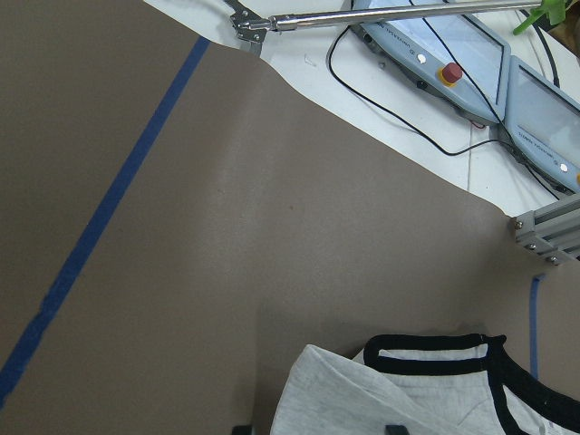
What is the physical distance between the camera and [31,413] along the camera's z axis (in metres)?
0.220

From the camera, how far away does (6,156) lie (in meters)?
0.261

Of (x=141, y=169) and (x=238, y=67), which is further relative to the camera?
(x=238, y=67)

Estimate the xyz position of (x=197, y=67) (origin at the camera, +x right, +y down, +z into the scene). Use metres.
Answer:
(-0.078, -0.127, 0.351)

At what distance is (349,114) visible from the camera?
57.0 centimetres

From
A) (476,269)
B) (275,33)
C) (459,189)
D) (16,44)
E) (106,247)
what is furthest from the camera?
(275,33)

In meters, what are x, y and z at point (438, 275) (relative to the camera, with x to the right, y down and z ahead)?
(0.135, 0.050, 0.386)

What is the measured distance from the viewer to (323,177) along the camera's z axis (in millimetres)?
368

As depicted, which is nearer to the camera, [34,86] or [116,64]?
[34,86]

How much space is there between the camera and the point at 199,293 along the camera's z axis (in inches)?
11.13

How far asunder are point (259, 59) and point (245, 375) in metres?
0.271

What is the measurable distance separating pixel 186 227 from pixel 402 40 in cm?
49.3

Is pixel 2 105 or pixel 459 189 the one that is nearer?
pixel 2 105

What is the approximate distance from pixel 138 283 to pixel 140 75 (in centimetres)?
16.3

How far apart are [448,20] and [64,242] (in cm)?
70.3

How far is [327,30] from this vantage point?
0.612 metres

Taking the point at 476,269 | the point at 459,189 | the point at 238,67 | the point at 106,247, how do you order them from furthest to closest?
1. the point at 459,189
2. the point at 476,269
3. the point at 238,67
4. the point at 106,247

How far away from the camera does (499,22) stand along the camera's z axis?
0.872 meters

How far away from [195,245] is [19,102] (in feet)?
0.485

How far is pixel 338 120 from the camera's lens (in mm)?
402

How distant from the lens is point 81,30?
0.316m

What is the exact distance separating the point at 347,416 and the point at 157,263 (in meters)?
0.161

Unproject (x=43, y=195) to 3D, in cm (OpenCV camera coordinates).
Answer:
(-15.3, -1.5, 26.2)
